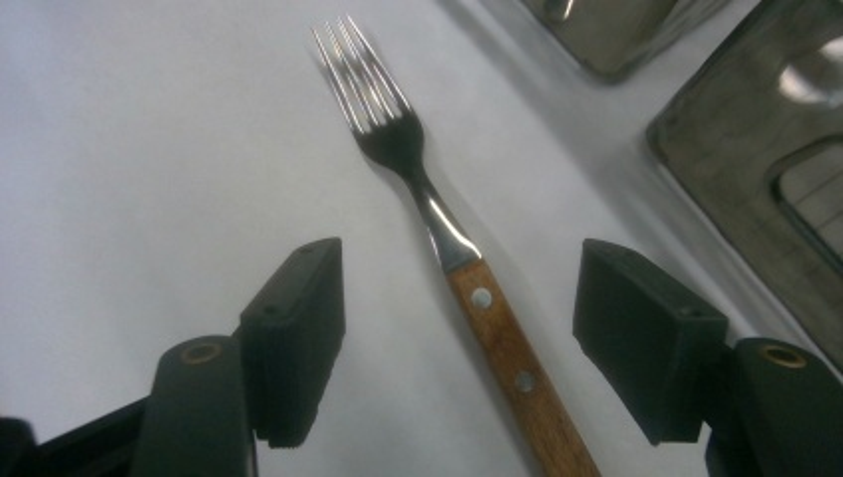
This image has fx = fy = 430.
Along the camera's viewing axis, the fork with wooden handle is 17 cm out.
